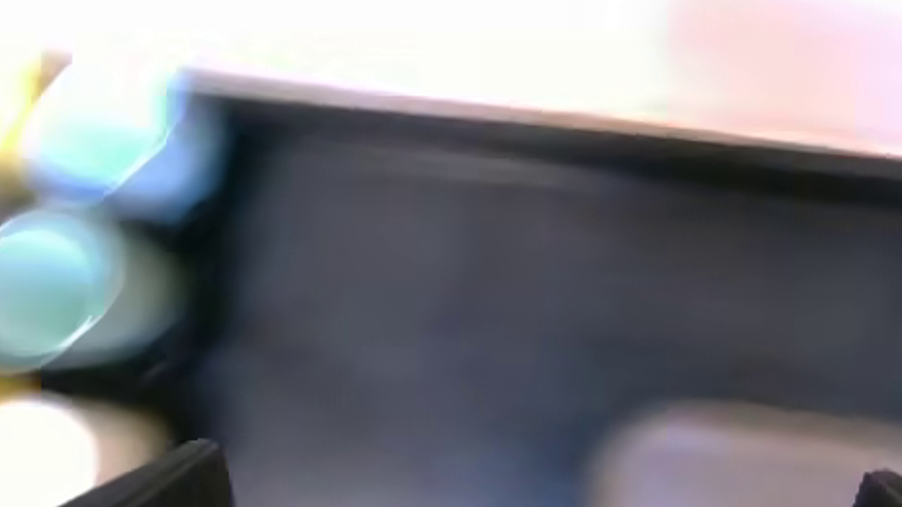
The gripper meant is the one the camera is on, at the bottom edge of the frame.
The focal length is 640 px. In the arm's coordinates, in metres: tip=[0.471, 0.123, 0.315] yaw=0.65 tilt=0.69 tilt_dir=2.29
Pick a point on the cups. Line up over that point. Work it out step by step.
Cups: at (34, 280)
Going straight down, the gripper lands at: (567, 419)
Error right in the picture ≈ -0.273 m
Error up in the picture ≈ 0.063 m
Picture right, in the arm's axes = (cos(yaw), sin(yaw)) = (cos(0.65), sin(0.65)) = (0.796, 0.605)
Picture up, in the arm's axes = (-sin(yaw), cos(yaw)) = (-0.605, 0.796)
Move = error right × picture right + error up × picture up = -0.273 × (0.796, 0.605) + 0.063 × (-0.605, 0.796) = (-0.255, -0.115) m
New position = tip + move = (0.471, 0.123) + (-0.255, -0.115) = (0.216, 0.008) m
Distance to move = √((-0.255)² + (-0.115)²) = 0.280 m
Lined up already (within 0.02 m)? 0.280 ≥ 0.02, so no
